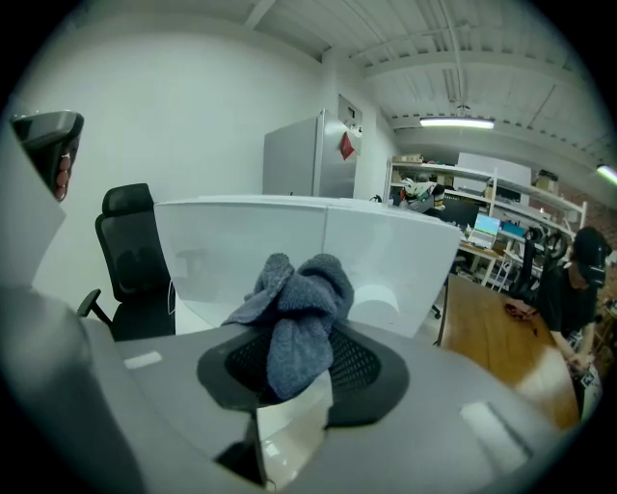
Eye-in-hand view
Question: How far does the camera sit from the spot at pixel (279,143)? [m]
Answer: 0.875

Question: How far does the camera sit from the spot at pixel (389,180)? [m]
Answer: 2.615

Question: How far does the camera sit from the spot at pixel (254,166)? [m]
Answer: 1.077

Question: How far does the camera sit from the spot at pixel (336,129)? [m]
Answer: 0.741

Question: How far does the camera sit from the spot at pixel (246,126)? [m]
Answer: 0.916

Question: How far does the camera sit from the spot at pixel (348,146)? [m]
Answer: 0.829

